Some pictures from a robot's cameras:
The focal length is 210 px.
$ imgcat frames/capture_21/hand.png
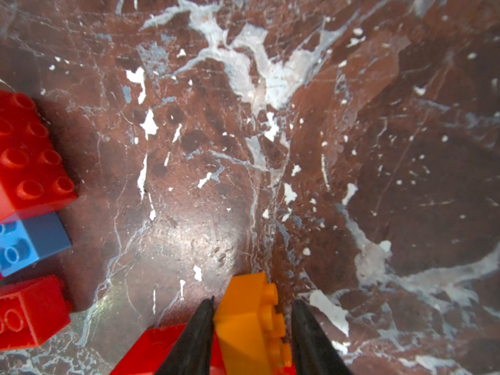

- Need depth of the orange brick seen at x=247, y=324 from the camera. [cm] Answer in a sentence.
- The estimated depth of the orange brick seen at x=247, y=324 from the camera is 8.5 cm.
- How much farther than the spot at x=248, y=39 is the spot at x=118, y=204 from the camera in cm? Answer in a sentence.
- In this image, the spot at x=118, y=204 is behind the spot at x=248, y=39 by roughly 2.5 cm.
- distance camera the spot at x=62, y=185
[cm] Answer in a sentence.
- The spot at x=62, y=185 appears at a camera distance of 12.0 cm.
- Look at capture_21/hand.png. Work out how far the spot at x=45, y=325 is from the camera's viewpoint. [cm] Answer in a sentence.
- From the lens, the spot at x=45, y=325 is about 12.4 cm away.
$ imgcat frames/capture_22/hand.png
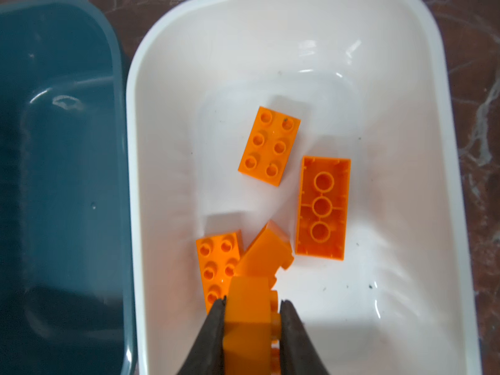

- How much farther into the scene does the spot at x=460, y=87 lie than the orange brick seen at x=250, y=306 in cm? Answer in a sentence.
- Seen from the camera, the spot at x=460, y=87 lies further off than the orange brick seen at x=250, y=306 by about 7.9 cm.
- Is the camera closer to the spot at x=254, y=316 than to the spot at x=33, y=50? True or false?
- True.
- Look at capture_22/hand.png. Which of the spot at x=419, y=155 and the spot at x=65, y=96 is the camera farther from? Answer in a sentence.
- For the spot at x=419, y=155 versus the spot at x=65, y=96, the deeper object is the spot at x=65, y=96.
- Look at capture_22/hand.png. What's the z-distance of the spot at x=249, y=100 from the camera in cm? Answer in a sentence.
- From the lens, the spot at x=249, y=100 is about 17.4 cm away.
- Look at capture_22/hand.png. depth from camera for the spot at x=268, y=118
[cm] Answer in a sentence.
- Looking through the camera, the spot at x=268, y=118 is about 15.3 cm away.
